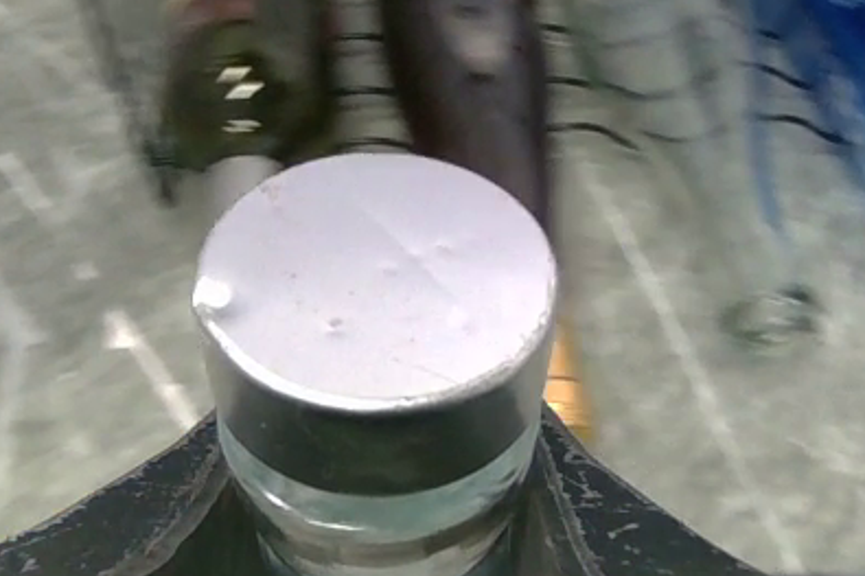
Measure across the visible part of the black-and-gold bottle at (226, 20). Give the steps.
Real span ~ 6.8 cm
Endpoints: (169, 20), (333, 20)
Span in the image = 333 - 169 = 164 px
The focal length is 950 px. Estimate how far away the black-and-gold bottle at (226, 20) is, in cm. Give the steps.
Distance = focal length * real span / span in the image = 950 * 6.8 / 164 = 39.4 cm
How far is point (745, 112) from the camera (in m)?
0.38
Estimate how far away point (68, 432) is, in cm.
34.9
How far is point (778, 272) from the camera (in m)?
0.34
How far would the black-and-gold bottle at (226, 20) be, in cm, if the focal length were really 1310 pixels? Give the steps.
Distance = focal length * real span / span in the image = 1310 * 6.8 / 164 = 54.3 cm
